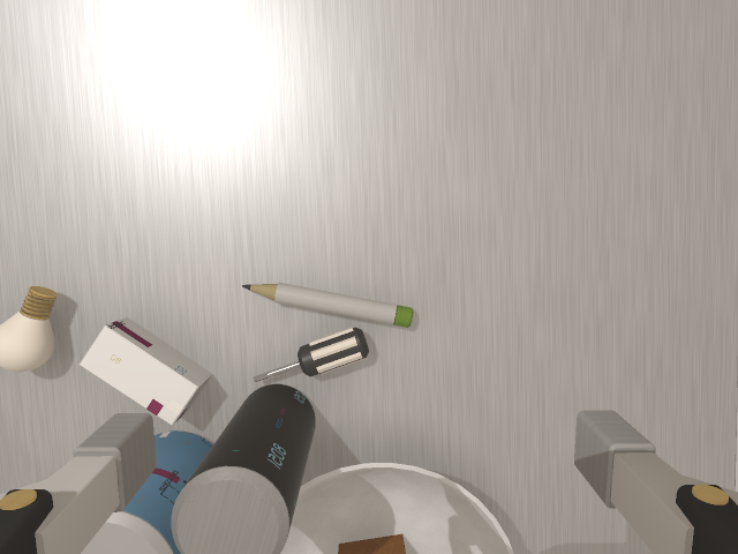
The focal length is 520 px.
**Question:** Can you tell how far the can at 248,478 is from the camera?
**Answer:** 228 millimeters

**Question:** depth of the bulb at 29,332
**Answer:** 326 millimeters

**Question:** Would the screwdriver at 326,353 be more than 500 millimeters from the camera in this shot?
**Answer:** no

